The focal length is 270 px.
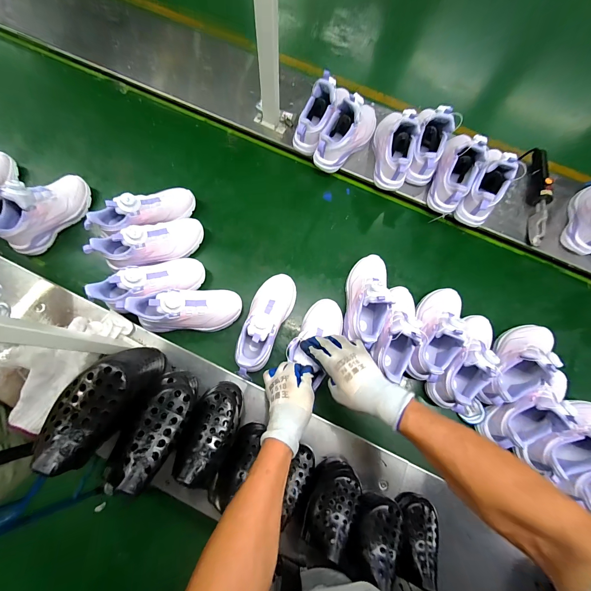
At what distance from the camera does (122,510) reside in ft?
4.082

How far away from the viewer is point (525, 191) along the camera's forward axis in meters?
0.726

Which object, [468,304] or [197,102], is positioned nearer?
[468,304]

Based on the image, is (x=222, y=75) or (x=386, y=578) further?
(x=222, y=75)

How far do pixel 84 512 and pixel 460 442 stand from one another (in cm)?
167.7

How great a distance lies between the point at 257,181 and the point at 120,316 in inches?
18.16

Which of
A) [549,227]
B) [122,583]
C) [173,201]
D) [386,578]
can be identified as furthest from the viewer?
[122,583]

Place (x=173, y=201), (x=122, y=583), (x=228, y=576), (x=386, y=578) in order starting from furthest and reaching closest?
(x=122, y=583)
(x=173, y=201)
(x=386, y=578)
(x=228, y=576)

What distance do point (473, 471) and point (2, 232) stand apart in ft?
3.027

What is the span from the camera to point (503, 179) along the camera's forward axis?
61.9cm

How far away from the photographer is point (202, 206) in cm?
70.4

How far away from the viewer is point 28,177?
2.255 ft

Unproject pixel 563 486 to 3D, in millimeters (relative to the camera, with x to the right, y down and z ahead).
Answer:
(483, 344, 495)

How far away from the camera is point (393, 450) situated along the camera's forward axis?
57.1cm

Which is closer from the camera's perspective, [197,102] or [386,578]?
[386,578]

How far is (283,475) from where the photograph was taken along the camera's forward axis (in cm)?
37.6

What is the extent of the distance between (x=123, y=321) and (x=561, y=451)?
950 mm

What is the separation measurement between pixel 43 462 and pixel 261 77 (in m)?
0.781

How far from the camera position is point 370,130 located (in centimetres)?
71.1

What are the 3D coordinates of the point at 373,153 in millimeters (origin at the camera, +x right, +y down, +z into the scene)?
(209, -377, 731)

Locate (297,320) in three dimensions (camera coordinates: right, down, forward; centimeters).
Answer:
(0.5, 5.7, 63.5)

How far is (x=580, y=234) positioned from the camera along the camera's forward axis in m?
0.661

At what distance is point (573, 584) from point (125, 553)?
1.634m
